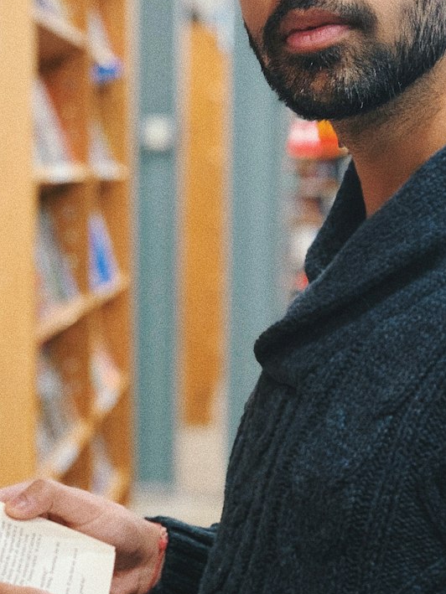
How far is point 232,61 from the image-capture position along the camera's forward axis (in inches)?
160

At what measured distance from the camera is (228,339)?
421cm

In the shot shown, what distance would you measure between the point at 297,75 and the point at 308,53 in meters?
0.03

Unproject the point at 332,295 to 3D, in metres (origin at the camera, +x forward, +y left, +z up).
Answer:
(0.89, -0.10, 0.00)

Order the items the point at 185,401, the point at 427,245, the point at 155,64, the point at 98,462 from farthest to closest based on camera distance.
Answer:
1. the point at 185,401
2. the point at 155,64
3. the point at 98,462
4. the point at 427,245

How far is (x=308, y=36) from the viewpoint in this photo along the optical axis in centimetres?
87

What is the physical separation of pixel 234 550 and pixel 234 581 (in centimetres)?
3

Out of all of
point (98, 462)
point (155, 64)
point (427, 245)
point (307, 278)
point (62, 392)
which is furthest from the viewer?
point (155, 64)

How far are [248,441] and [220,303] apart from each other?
5305mm

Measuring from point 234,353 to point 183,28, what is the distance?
1.70m

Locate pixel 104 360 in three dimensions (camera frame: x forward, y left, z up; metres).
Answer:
(3.83, 0.45, -0.24)

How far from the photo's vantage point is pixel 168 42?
171 inches

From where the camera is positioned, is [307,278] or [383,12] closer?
[383,12]

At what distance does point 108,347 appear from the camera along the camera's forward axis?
13.4 feet

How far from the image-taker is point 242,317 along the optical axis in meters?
4.17

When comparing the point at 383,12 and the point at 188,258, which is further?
the point at 188,258

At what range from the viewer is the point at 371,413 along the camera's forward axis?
811mm

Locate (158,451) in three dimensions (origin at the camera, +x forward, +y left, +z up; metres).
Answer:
(4.45, 0.29, -0.68)

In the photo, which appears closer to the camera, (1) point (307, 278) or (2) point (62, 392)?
(1) point (307, 278)

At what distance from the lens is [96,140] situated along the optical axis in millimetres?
3608

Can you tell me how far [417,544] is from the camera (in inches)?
30.9

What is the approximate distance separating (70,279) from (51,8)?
2.61 ft

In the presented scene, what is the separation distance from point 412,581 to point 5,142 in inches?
55.0
